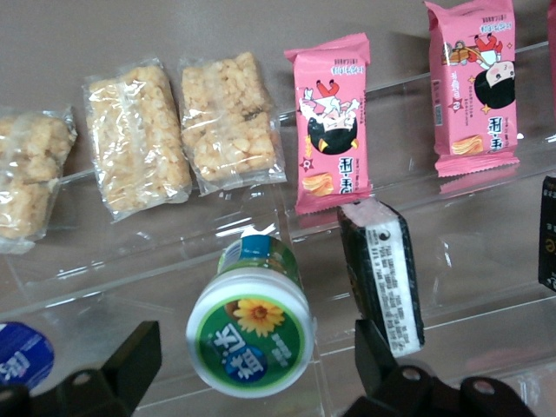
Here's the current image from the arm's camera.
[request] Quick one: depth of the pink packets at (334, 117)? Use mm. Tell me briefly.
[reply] The depth of the pink packets at (334, 117) is 225mm.
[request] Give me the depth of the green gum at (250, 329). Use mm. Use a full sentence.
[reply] Seen from the camera, the green gum at (250, 329) lies at a depth of 137mm.
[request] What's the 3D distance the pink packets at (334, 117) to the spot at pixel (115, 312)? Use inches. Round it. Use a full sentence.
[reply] In the real scene, the pink packets at (334, 117) and the spot at pixel (115, 312) are separated by 10in, point to point.
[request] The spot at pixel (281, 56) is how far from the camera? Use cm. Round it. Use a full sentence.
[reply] Relative to the camera, the spot at pixel (281, 56) sits at a depth of 28cm.
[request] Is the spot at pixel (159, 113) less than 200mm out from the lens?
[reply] No
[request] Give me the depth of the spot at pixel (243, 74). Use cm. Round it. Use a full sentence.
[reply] In camera coordinates, the spot at pixel (243, 74) has a depth of 25cm.
